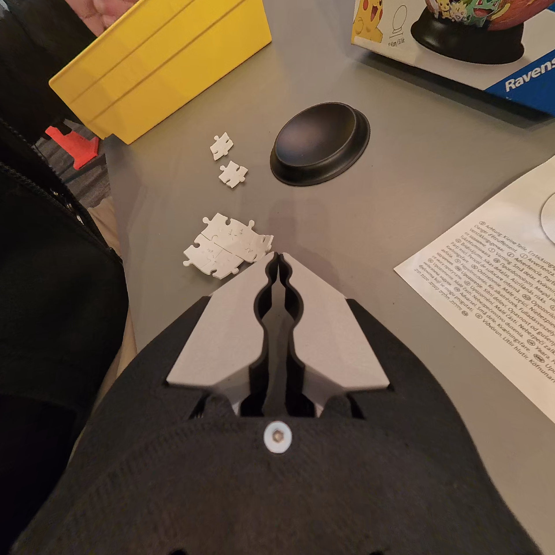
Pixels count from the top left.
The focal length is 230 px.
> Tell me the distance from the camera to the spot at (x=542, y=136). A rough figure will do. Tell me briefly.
Maybe 14 centimetres.
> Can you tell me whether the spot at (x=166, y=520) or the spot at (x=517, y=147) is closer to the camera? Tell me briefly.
The spot at (x=166, y=520) is the nearer one.
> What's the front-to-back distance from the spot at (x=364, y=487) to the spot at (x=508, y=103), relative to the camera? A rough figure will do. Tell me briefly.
Roughly 11 centimetres farther from the camera.
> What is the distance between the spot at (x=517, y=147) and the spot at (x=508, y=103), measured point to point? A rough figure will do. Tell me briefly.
approx 4 centimetres
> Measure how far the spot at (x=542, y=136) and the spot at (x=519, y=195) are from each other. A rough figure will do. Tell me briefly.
The distance is about 5 centimetres.
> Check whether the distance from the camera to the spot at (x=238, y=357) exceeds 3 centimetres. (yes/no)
Yes.
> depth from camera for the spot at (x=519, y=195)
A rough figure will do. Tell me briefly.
13 centimetres.
